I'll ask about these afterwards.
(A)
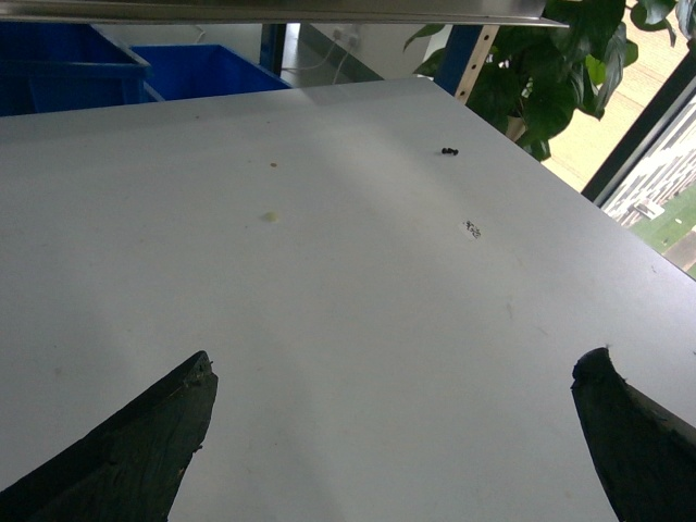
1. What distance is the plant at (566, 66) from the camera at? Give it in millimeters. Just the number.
1057
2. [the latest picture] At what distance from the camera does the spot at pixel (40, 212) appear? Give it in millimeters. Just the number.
261
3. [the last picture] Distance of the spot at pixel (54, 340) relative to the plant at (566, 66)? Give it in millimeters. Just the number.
1198
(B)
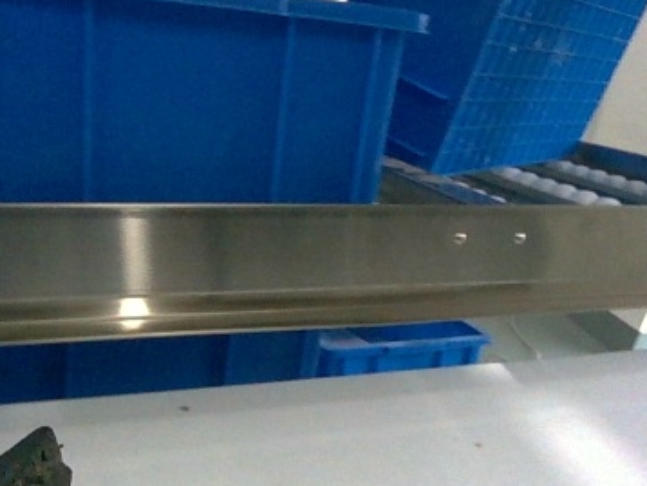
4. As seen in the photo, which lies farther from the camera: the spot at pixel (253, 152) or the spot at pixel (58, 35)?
spot at pixel (253, 152)
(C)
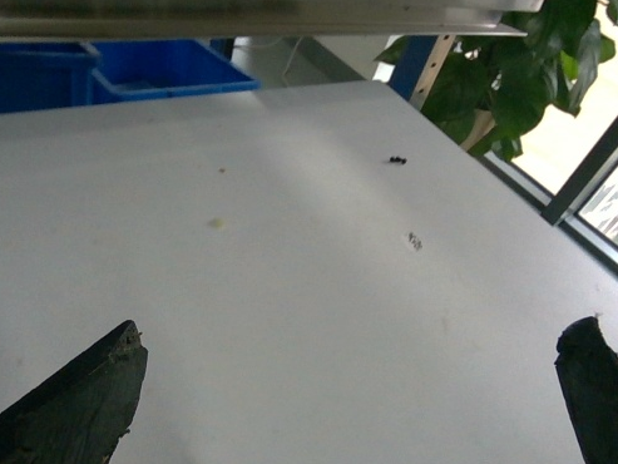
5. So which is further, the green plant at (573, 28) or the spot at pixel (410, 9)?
green plant at (573, 28)
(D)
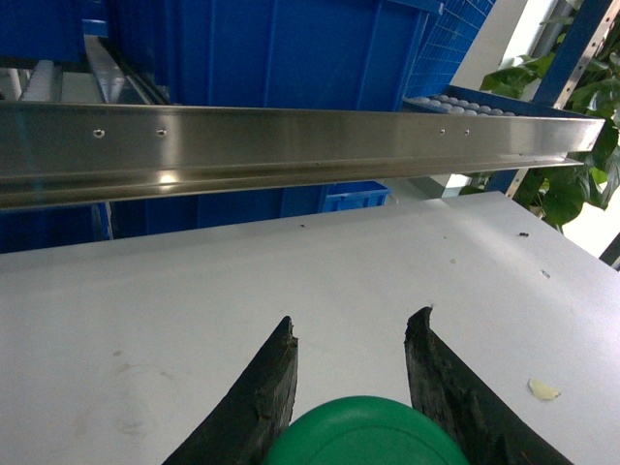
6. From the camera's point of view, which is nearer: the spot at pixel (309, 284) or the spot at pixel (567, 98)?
spot at pixel (309, 284)
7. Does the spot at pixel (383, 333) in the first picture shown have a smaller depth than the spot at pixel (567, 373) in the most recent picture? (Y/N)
Y
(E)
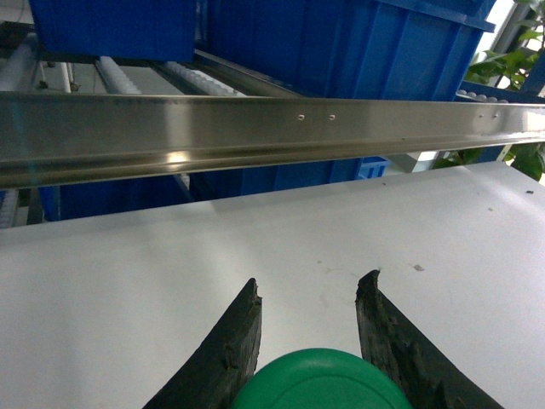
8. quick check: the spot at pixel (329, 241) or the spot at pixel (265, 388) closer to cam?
spot at pixel (265, 388)
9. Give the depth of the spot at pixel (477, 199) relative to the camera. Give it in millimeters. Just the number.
730
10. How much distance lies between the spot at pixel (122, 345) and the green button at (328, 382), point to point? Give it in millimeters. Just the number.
320
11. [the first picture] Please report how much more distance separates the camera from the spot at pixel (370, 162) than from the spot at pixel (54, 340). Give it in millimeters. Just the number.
175
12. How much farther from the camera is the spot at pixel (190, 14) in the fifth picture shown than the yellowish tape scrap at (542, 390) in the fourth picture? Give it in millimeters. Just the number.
357
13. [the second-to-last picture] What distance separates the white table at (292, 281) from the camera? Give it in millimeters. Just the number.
478
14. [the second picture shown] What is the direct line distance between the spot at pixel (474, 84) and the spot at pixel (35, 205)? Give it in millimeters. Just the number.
510
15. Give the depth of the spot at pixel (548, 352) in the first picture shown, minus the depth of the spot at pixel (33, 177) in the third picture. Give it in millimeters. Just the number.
-69
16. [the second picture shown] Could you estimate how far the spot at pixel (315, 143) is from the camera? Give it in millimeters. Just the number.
539
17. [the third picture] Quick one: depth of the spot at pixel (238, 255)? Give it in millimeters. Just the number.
342
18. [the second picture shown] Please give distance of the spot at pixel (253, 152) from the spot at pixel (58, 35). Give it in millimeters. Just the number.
150
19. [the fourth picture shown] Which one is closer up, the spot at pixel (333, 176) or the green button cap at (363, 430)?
green button cap at (363, 430)
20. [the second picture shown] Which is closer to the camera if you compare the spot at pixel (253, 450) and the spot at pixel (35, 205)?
spot at pixel (35, 205)
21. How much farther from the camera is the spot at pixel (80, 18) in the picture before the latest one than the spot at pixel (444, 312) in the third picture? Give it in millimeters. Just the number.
331
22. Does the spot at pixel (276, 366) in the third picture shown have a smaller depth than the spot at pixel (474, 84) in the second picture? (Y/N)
Y
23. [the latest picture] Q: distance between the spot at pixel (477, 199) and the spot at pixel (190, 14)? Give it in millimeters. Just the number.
761
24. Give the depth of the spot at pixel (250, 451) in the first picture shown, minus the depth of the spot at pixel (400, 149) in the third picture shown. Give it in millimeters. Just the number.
-310
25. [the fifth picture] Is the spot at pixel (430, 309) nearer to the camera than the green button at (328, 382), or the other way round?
green button at (328, 382)
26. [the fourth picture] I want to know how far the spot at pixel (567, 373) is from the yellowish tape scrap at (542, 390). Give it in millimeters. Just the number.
53
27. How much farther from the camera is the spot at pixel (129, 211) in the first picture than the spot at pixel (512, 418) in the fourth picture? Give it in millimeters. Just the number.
212
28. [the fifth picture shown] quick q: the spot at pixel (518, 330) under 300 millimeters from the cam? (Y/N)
N
